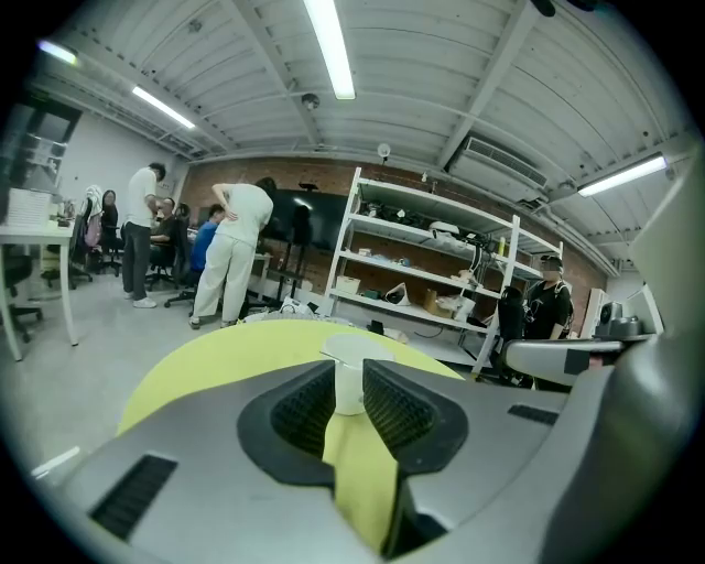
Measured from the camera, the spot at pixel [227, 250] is 1375 mm away.
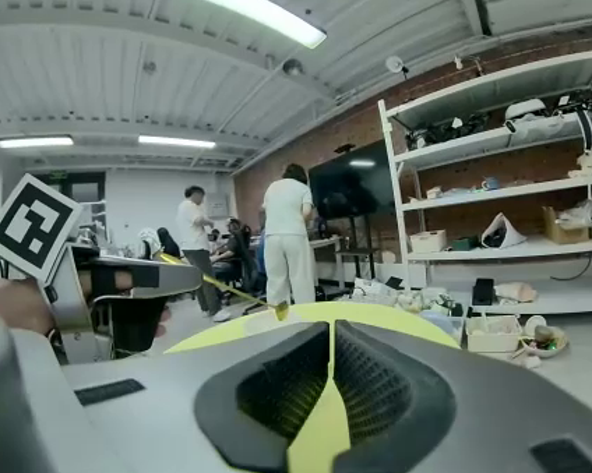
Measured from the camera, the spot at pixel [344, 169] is 2508 mm away.
